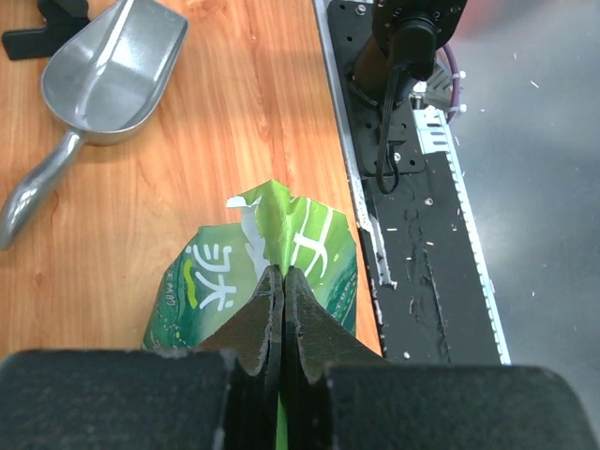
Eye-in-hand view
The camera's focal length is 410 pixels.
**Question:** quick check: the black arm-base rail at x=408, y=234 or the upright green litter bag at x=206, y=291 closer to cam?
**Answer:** Of the black arm-base rail at x=408, y=234 and the upright green litter bag at x=206, y=291, the lower depth value goes to the upright green litter bag.

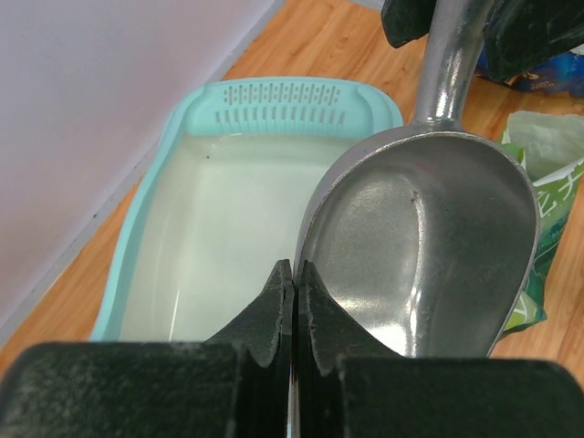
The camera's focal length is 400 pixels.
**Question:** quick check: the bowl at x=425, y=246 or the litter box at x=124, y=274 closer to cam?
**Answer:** Of the bowl at x=425, y=246 and the litter box at x=124, y=274, the lower depth value goes to the bowl.

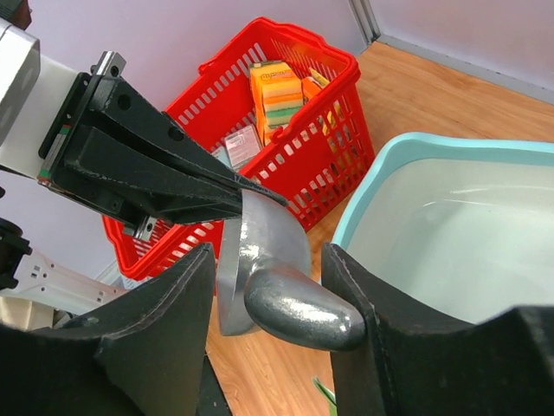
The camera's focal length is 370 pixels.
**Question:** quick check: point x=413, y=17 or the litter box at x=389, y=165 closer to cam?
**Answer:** Of point x=413, y=17 and the litter box at x=389, y=165, the lower depth value goes to the litter box at x=389, y=165.

